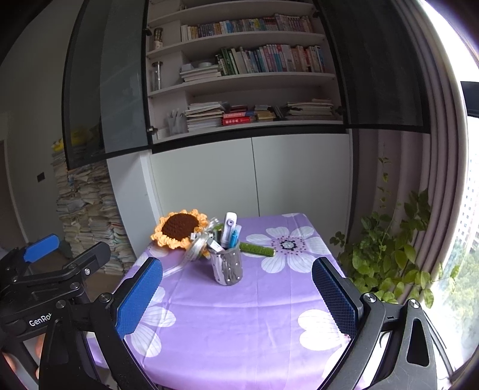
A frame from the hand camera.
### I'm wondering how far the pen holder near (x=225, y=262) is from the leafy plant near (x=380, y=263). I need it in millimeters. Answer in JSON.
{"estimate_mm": 571}

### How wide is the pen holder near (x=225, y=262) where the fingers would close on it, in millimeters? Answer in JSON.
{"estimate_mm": 63}

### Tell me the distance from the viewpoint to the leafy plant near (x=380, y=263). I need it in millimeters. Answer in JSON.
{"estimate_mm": 503}

